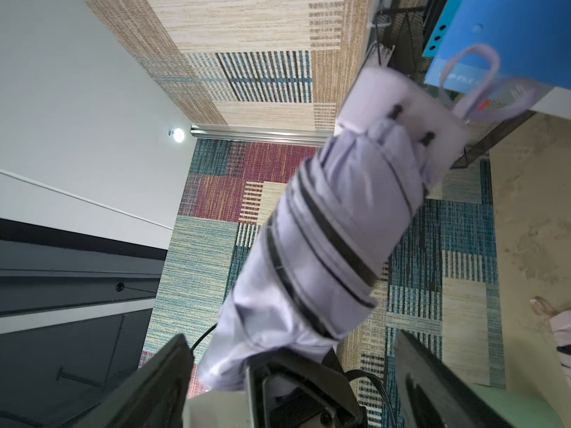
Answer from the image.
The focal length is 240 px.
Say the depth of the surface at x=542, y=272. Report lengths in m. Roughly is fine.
0.46
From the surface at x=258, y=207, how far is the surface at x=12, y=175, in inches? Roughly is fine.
47
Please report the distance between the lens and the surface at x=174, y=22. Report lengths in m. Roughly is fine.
0.49
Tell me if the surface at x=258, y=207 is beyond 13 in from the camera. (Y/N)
Y
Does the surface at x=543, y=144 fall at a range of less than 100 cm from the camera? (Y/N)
Y
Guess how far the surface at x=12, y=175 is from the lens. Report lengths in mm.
1104
